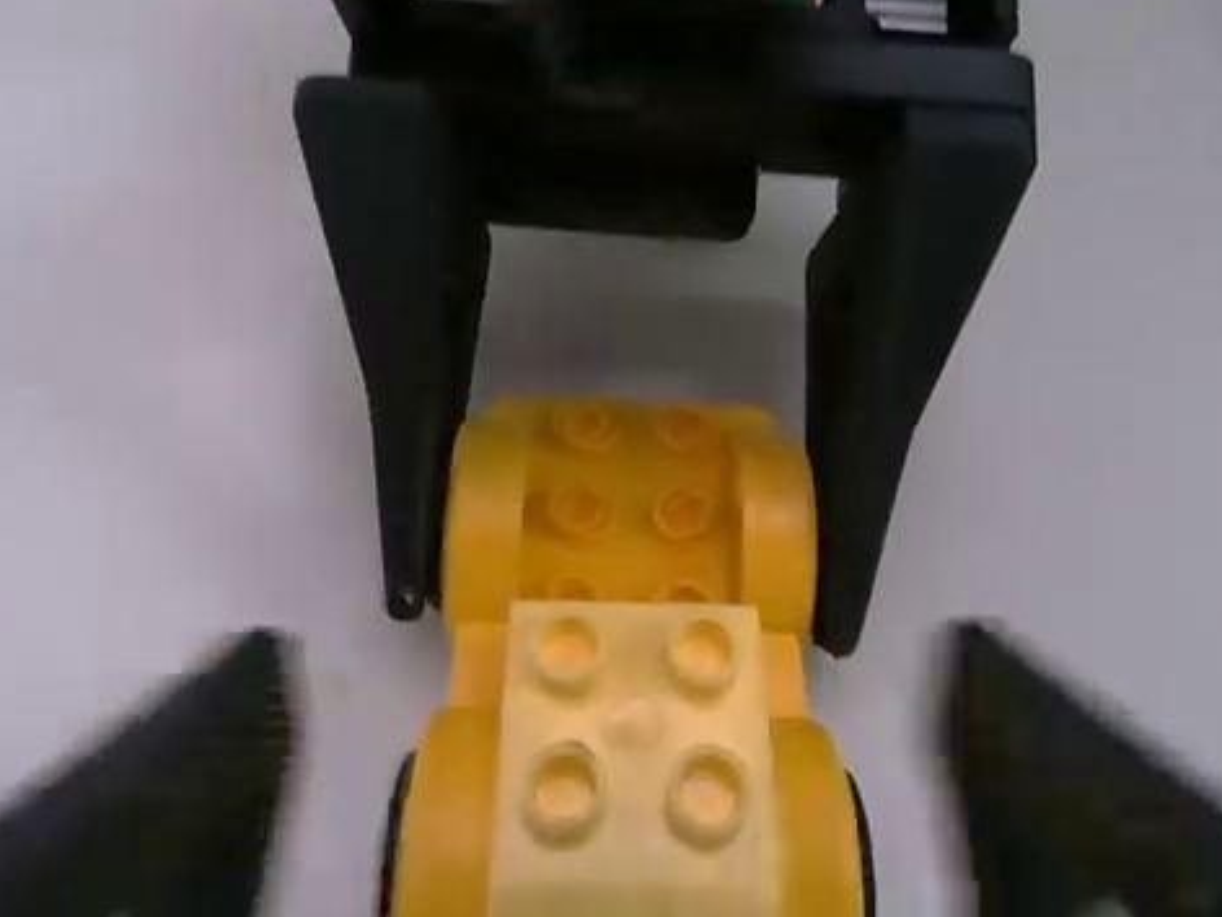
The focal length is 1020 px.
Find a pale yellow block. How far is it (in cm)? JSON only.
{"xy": [638, 812], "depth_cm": 11.5}
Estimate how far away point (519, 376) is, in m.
0.201
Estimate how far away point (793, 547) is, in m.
0.145
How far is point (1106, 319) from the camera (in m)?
0.220
